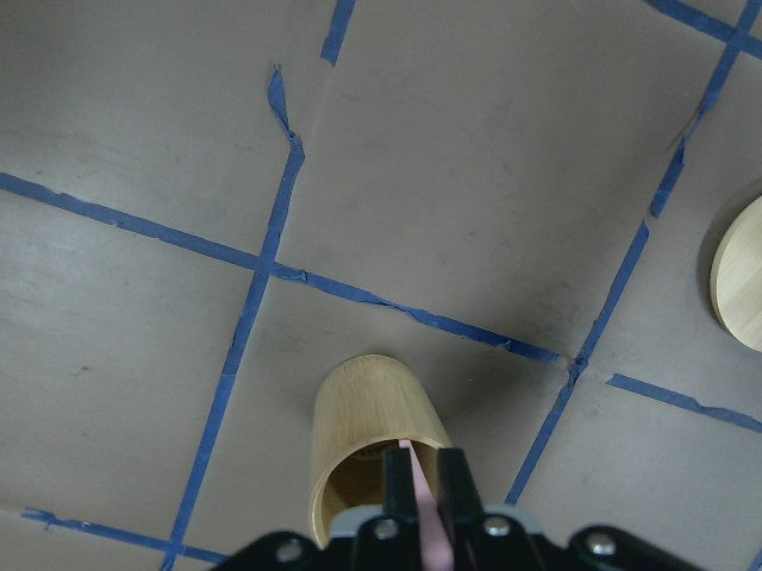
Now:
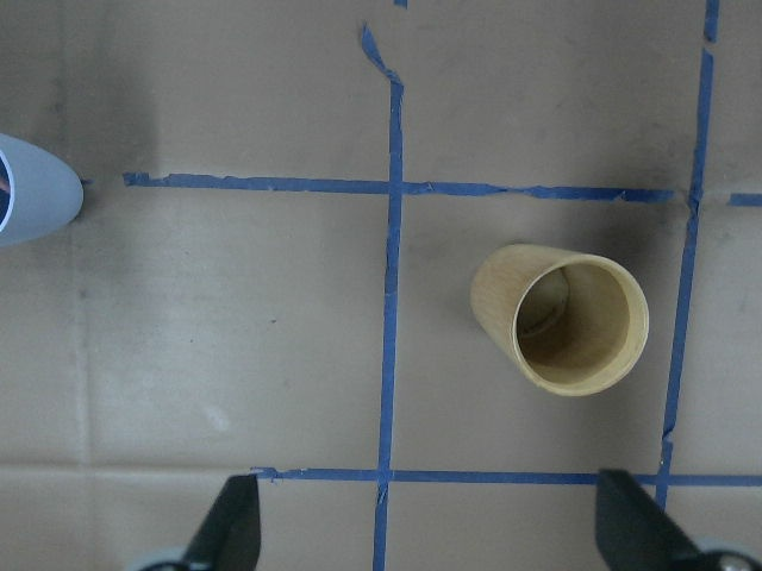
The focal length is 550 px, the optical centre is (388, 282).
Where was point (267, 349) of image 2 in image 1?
[71, 394]
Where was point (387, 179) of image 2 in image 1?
[257, 253]
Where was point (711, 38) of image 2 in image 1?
[655, 213]
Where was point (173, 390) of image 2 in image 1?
out of view
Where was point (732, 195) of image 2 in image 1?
[615, 375]
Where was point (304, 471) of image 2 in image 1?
[86, 525]
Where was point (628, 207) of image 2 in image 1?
[508, 357]
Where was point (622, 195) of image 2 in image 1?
[506, 344]
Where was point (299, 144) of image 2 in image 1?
[162, 184]
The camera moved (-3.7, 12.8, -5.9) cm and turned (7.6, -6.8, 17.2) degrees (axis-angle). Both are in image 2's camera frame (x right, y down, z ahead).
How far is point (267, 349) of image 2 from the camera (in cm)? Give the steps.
Match in image 1: (71, 394)
Lens distortion: small
With the camera's turn undone = (71, 394) rotated by (-7.6, 6.8, -17.2) degrees = (196, 543)
Parallax in y = 543 - 349 = 194 px
Pixels from centre = 543 - 282 = 261 px
Depth = (focal length * move down - pixels from centre * move ahead) / parallax = (550 * 12.8 - 261 * (-5.9)) / 194 = (7040 - (-1539.9)) / 194 = 8579.9 / 194 = 44.2 cm
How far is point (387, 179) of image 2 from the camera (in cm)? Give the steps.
Match in image 1: (257, 253)
Lens distortion: small
With the camera's turn undone = (257, 253) rotated by (-7.6, 6.8, -17.2) degrees = (331, 355)
Parallax in y = 355 - 179 = 176 px
Pixels from centre = 355 - 282 = 73 px
Depth = (focal length * move down - pixels from centre * move ahead) / parallax = (550 * 12.8 - 73 * (-5.9)) / 176 = (7040 - (-430.7)) / 176 = 7470.7 / 176 = 42.4 cm
